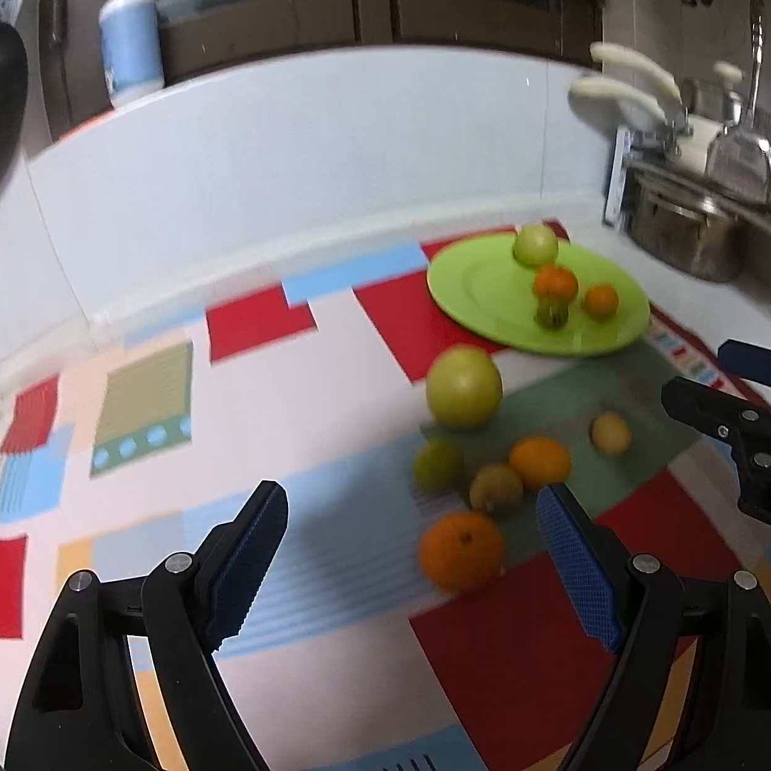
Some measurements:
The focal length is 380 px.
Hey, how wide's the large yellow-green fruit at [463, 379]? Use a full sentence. The span of the large yellow-green fruit at [463, 379] from edge to edge is 4.6 cm.
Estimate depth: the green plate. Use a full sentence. Measured from the camera, the green plate is 37.0 cm away.
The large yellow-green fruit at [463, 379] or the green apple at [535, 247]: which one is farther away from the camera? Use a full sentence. Between the large yellow-green fruit at [463, 379] and the green apple at [535, 247], the one lying at greater depth is the green apple.
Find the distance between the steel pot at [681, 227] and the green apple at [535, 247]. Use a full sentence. A string stretched from the steel pot at [681, 227] to the green apple at [535, 247] would measure 22.1 cm.
